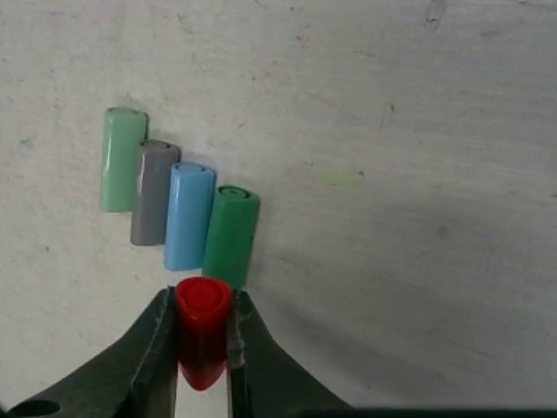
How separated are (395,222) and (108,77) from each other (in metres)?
0.095

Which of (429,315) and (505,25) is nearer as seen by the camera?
(505,25)

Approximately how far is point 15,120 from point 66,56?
0.035m

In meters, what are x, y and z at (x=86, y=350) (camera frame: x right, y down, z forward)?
(-0.073, 0.054, 0.209)

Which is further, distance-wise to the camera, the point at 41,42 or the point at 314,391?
the point at 41,42

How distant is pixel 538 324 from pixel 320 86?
76mm

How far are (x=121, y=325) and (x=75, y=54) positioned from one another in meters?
0.092

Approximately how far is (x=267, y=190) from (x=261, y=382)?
0.254ft

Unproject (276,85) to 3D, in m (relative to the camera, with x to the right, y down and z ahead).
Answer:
(-0.001, -0.032, 0.149)

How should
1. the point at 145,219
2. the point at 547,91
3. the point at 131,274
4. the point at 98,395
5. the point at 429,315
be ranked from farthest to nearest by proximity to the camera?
the point at 131,274
the point at 145,219
the point at 429,315
the point at 547,91
the point at 98,395

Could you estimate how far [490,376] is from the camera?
5.63 inches

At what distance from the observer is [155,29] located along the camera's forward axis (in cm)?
16.0

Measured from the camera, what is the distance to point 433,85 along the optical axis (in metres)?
0.132

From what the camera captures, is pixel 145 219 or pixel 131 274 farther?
pixel 131 274

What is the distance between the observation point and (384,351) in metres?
0.154

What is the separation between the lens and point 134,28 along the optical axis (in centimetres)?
16.3

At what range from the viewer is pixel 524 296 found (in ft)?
0.442

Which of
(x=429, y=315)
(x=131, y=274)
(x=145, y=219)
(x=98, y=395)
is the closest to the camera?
(x=98, y=395)

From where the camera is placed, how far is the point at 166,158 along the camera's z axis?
0.532 feet

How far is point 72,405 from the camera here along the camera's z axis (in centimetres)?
7.3

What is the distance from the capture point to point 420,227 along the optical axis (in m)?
0.141

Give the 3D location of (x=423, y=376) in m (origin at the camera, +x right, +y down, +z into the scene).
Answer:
(0.038, 0.044, 0.151)

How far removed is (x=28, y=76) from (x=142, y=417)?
0.483ft
